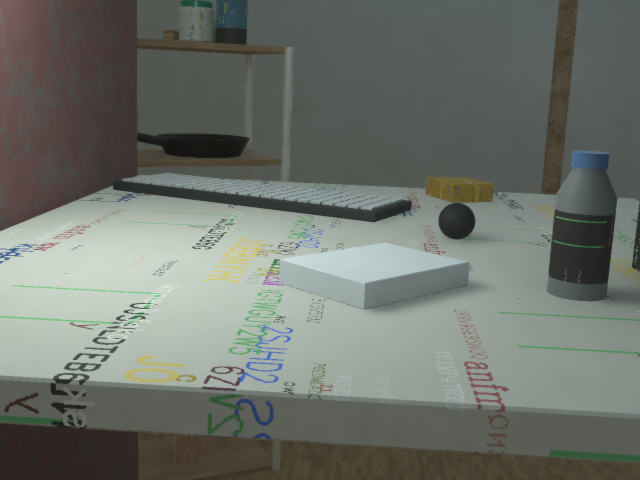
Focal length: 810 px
Is the camera more than 280 centimetres away from the box at 459,189? Answer yes or no. No
Does the bottle at 583,230 lie beyond 30 centimetres of the camera? Answer yes or no. Yes
what is distance of the spot at pixel 357,213 to the camera
I need it in centimetres. 105
Kindly provide the distance between the spot at pixel 337,259 and the bottle at 583,230. I need it in centimetres. 21
